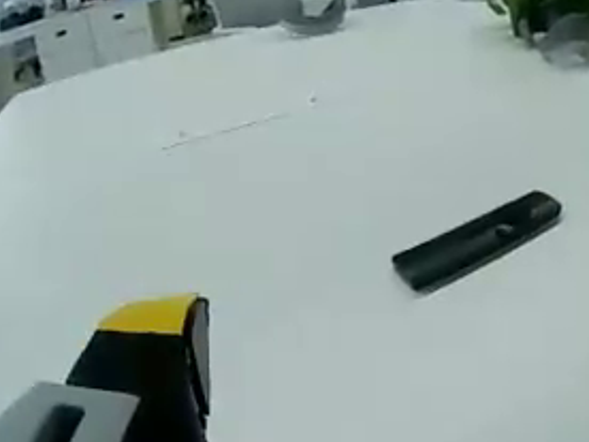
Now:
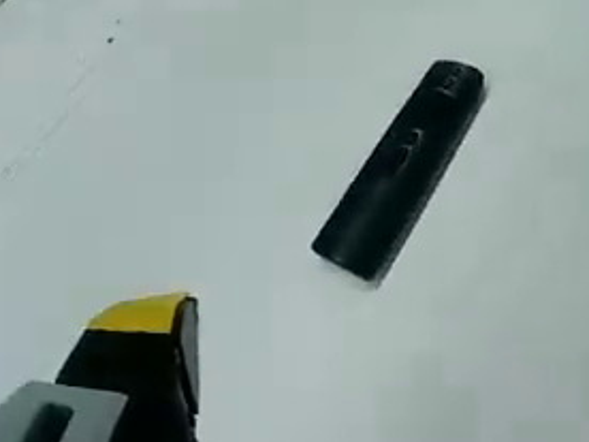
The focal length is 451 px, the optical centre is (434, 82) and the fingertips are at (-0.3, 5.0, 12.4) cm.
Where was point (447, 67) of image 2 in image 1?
[539, 196]
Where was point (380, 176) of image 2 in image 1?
[460, 238]
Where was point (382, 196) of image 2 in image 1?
[456, 250]
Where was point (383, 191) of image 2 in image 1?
[458, 247]
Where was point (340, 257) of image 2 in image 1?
[408, 269]
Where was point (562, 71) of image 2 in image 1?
out of view
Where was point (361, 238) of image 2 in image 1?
[429, 264]
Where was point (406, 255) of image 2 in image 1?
[456, 287]
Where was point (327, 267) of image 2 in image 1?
[393, 275]
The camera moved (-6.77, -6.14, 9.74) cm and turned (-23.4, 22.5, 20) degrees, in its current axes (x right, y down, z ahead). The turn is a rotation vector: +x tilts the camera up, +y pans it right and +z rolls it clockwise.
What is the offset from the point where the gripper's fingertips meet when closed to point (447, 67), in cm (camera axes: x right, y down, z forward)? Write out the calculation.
Same point in image 1: (539, 196)
Lens distortion: too large to triangulate
Depth by eye ≈ 29.5 cm
Right of the camera = (x - centre x) · depth / focal length = (447 - 434) · 29.5 / 451 = 0.9 cm
Down from the camera = (y - centre y) · depth / focal length = (67 - 82) · 29.5 / 451 = -1.0 cm
Offset = (right, down, depth) - fingertips = (0.9, -1.0, 29.5) - (-0.3, 5.0, 12.4) = (1.2, -6.0, 17.1) cm
Is that point where the fingertips would close? no
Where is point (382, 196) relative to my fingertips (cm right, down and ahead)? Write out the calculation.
Same point in image 1: (456, 250)
Lens distortion: small
Corrected for the turn = (456, 250) rotated by (23.4, -22.5, -20) degrees = (303, 77)
Parallax in y = 77 - 196 = -119 px
Pixels from centre = 77 - 82 = -5 px
Depth = (focal length · move down - pixels from centre · move ahead) / parallax = (451 · (-6.14) - (-5) · 9.74) / (-119) = (-2769.14 - (-48.7)) / (-119) = -2720.44 / (-119) = 22.9 cm
Right of the camera = (x - centre x) · depth / focal length = (382 - 434) · 22.9 / 451 = -2.6 cm
Down from the camera = (y - centre y) · depth / focal length = (196 - 82) · 22.9 / 451 = 5.8 cm
Offset = (right, down, depth) - fingertips = (-2.6, 5.8, 22.9) - (-0.3, 5.0, 12.4) = (-2.3, 0.8, 10.5) cm
Is that point where the fingertips would close? no
